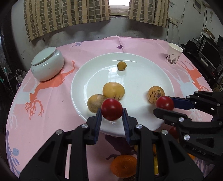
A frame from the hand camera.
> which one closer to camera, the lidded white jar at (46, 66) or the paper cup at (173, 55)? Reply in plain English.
Of the lidded white jar at (46, 66) and the paper cup at (173, 55), the lower depth value goes to the lidded white jar.
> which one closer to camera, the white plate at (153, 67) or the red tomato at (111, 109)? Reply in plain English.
Of the white plate at (153, 67) and the red tomato at (111, 109), the lower depth value goes to the red tomato.
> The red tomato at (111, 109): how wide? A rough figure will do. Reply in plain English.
The real-world width of the red tomato at (111, 109) is close to 29 millimeters.
